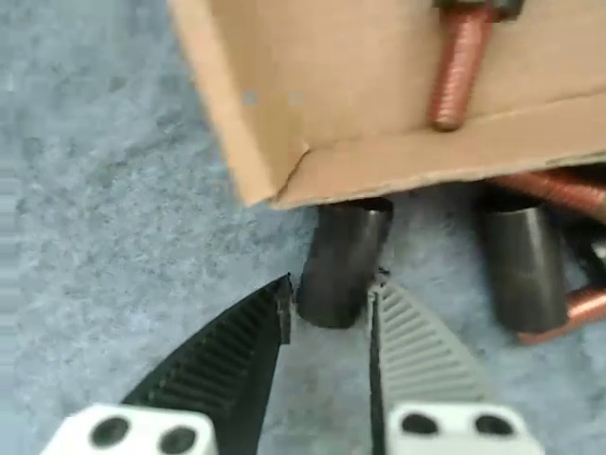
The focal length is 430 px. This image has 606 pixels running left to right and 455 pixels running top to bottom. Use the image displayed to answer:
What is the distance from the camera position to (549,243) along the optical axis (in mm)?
106

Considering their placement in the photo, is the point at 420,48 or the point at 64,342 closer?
the point at 420,48

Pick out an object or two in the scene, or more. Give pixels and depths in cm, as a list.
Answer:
- dark sleeve [343,257]: 10.5 cm

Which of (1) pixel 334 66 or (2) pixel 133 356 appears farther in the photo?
(2) pixel 133 356

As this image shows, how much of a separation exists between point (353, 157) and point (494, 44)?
42 mm

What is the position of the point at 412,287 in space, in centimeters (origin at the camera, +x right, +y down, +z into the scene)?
(3.0, 1.7, 11.9)

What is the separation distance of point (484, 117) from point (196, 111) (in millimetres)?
70

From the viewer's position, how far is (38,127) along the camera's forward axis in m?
0.11

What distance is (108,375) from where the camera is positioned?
13.6cm

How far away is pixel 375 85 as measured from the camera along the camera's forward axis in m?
0.10

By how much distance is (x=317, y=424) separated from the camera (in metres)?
0.14

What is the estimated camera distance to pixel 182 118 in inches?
4.19

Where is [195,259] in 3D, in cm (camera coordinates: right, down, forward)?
(-3.0, 0.9, 11.9)

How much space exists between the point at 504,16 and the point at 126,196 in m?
0.10

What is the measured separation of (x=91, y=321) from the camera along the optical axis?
0.422 ft

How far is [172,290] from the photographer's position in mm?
123
